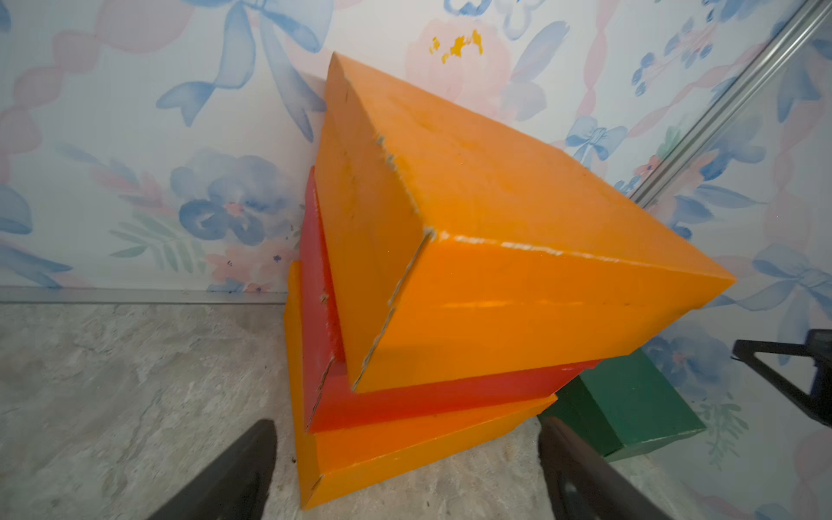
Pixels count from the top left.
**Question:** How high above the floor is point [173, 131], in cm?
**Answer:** 21.5

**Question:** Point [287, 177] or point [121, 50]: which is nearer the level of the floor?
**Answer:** point [287, 177]

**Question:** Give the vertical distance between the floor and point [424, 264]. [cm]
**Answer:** 33.8

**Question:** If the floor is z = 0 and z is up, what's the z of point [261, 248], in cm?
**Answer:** 6.9

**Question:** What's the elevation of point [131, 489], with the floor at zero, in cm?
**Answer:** 0.0

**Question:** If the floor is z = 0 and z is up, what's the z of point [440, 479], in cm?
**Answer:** 0.0

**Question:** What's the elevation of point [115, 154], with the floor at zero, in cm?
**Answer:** 17.8

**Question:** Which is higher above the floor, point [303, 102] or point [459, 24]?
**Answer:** point [459, 24]

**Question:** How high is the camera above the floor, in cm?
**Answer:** 40.4

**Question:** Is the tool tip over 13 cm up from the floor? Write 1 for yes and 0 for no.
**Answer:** 1

